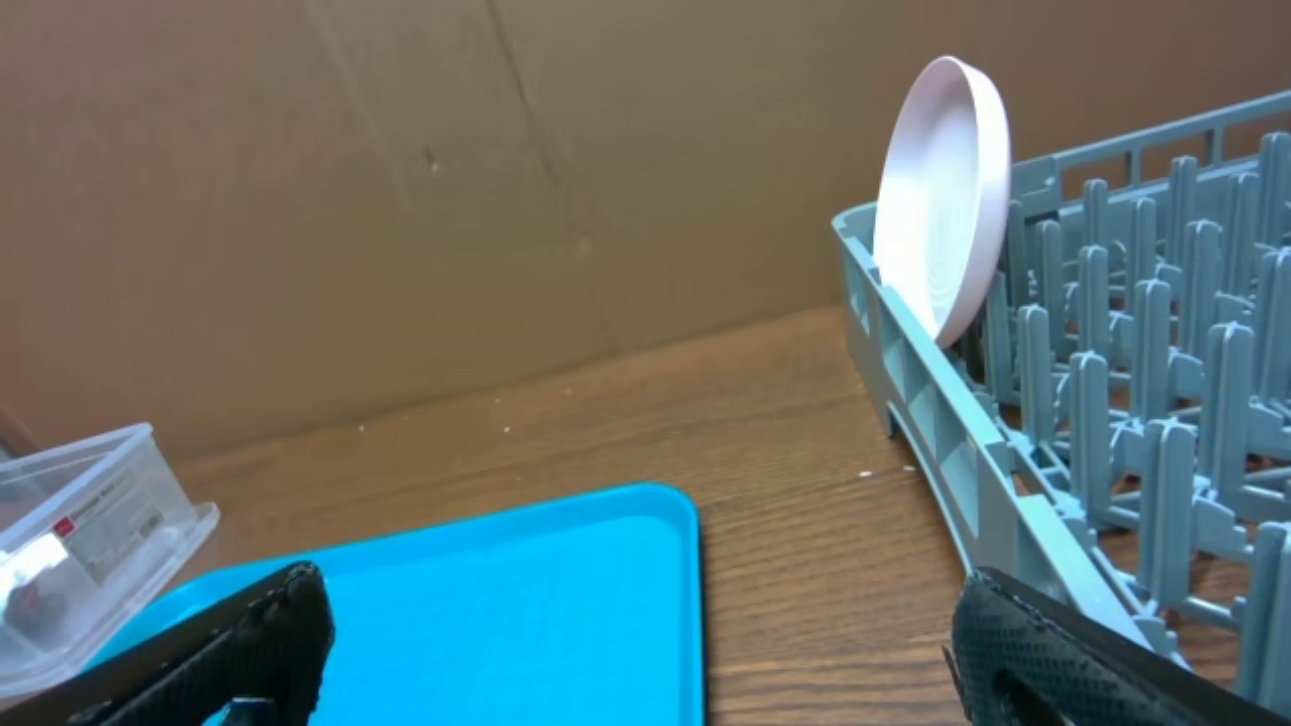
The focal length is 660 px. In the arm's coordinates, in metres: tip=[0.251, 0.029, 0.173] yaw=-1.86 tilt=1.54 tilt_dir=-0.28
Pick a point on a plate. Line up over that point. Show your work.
Plate: at (949, 192)
Spot straight below the gripper: below the picture
Offset right in the picture ≈ 0.181 m
Offset up in the picture ≈ 0.352 m
Picture right, in the arm's axes = (cos(yaw), sin(yaw)) = (cos(-1.86), sin(-1.86)) = (-0.285, -0.958)
Picture up, in the arm's axes = (-sin(yaw), cos(yaw)) = (0.958, -0.285)
Move = offset right * picture right + offset up * picture up = 0.181 * (-0.285, -0.958) + 0.352 * (0.958, -0.285) = (0.286, -0.274) m
New position = tip + move = (0.251, 0.029) + (0.286, -0.274) = (0.537, -0.245) m
Distance to move = sqrt(0.286^2 + (-0.274)^2) = 0.396 m
Lined up before the move (within 0.02 m)? 0.396 >= 0.02, so no
